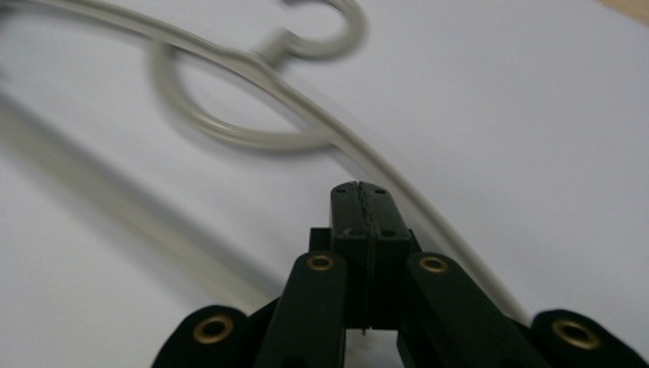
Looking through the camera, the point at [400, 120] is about 7 inches away.
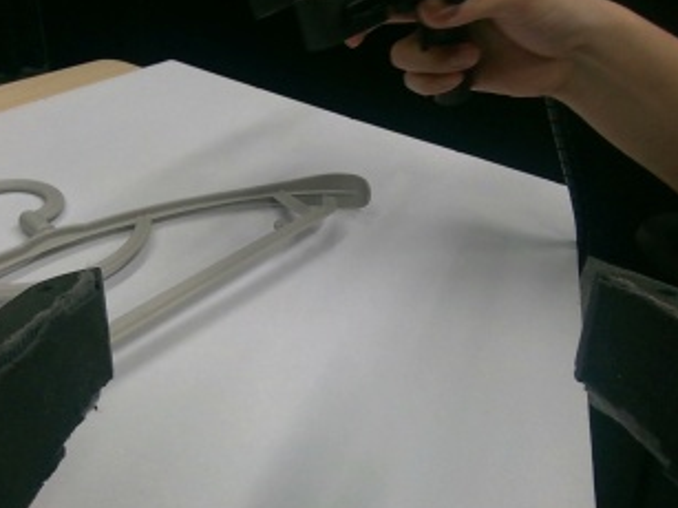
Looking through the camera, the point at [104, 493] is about 7 inches away.
